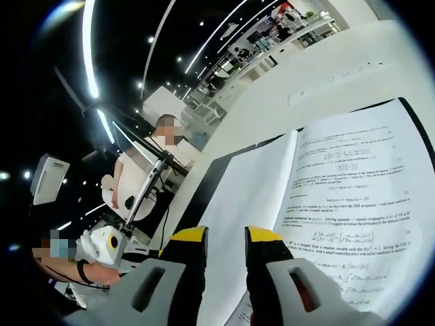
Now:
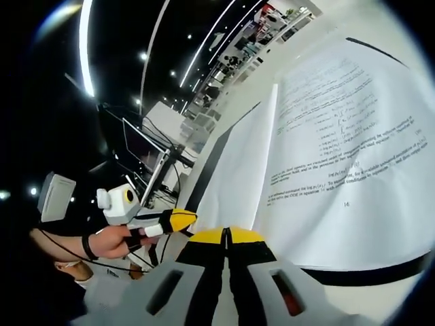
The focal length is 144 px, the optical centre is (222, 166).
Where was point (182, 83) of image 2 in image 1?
[187, 70]
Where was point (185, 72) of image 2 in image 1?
[191, 59]
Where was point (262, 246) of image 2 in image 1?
on the gripper
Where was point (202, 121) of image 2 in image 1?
[202, 112]
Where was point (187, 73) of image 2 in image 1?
[193, 60]
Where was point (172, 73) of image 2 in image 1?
[179, 58]
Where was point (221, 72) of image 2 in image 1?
[229, 62]
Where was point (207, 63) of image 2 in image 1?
[216, 52]
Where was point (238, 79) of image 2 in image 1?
[246, 75]
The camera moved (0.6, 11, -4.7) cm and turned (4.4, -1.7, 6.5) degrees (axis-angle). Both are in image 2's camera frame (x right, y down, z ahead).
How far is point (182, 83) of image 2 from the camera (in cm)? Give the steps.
In image 1: (187, 70)
Lens distortion: too large to triangulate
Depth ≈ 445.4 cm
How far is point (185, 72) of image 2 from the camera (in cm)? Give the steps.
In image 1: (191, 59)
Lens distortion: too large to triangulate
Depth ≈ 427.4 cm
